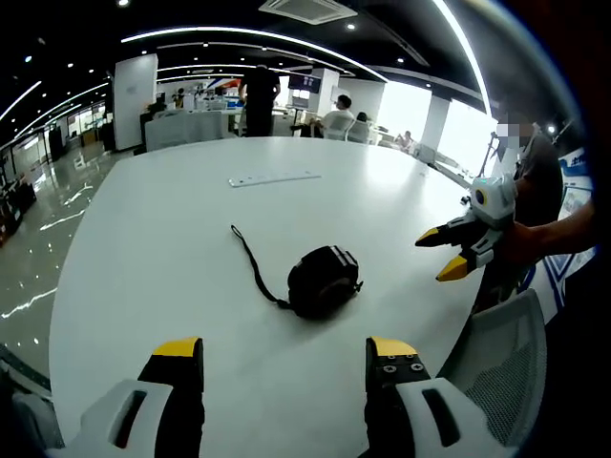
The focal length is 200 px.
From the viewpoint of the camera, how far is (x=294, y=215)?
1.394ft

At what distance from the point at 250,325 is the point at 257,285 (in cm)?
6.3

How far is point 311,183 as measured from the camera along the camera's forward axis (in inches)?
22.18

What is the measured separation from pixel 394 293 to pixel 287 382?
0.22 m

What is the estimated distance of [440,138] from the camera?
140.04 inches

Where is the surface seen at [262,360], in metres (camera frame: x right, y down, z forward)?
(-0.037, 0.134, 0.199)

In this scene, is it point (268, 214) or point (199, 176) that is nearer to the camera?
point (268, 214)

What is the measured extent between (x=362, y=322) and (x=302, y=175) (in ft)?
1.56

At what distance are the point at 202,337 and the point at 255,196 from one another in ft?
1.13

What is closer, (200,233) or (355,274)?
(355,274)

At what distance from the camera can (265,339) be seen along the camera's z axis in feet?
0.72

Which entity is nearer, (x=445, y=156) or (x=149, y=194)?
(x=149, y=194)

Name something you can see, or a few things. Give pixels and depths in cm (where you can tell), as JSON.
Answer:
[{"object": "office", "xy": [257, 96]}, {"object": "tape measure", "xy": [323, 280], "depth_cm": 22.1}]

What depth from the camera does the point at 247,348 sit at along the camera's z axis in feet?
0.68

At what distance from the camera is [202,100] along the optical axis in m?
3.47

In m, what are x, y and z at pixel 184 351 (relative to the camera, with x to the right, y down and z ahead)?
(-0.054, 0.054, 0.078)

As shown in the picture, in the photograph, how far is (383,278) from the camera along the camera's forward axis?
1.044 ft

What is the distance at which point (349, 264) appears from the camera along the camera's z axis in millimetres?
225
